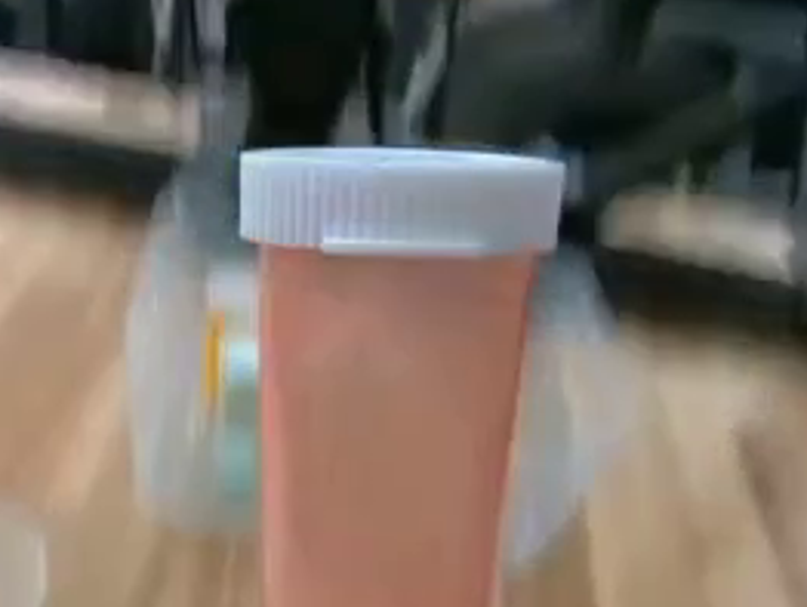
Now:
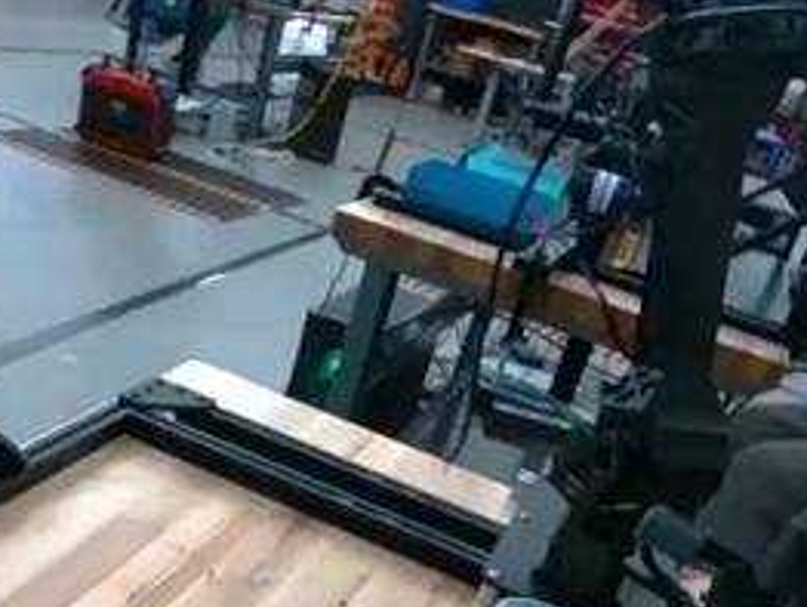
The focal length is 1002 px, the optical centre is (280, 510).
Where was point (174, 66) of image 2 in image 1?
out of view
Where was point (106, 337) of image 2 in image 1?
out of view
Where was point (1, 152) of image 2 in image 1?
out of view
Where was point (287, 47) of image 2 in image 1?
out of view
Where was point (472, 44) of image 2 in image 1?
out of view
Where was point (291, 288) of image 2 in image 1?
out of view
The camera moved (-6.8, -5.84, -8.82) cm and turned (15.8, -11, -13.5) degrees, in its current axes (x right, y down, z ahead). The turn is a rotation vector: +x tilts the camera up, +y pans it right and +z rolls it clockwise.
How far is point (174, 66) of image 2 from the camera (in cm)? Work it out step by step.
Match in image 1: out of view, so can't triangulate
Estimated depth: about 537.3 cm
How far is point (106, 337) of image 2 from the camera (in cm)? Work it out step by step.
Match in image 1: out of view, so can't triangulate
Estimated depth: about 315.6 cm
